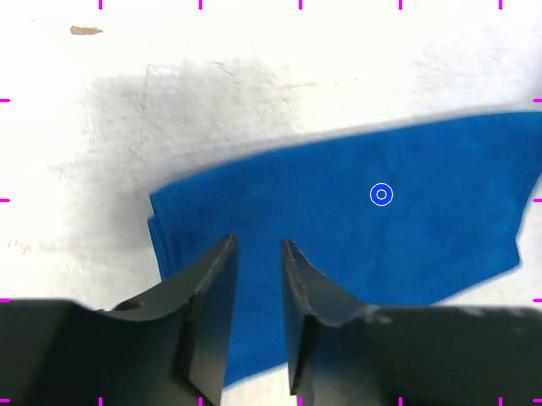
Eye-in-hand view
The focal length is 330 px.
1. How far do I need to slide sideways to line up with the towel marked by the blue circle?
81 mm to the right
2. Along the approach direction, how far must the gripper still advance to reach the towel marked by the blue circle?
71 mm
